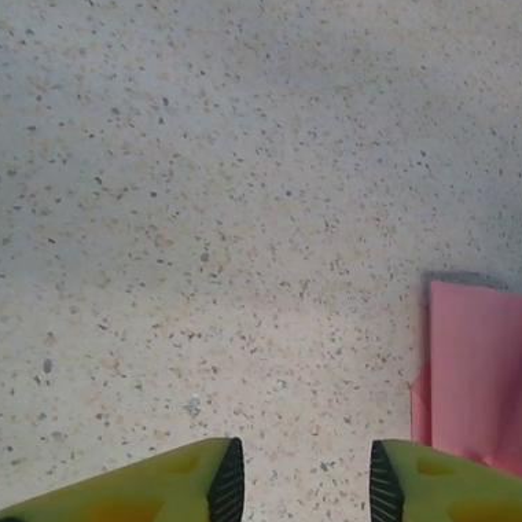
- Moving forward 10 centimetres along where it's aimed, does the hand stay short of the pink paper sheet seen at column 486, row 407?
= yes
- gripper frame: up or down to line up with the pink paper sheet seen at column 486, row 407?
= down
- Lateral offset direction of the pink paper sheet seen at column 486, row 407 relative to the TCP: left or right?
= right
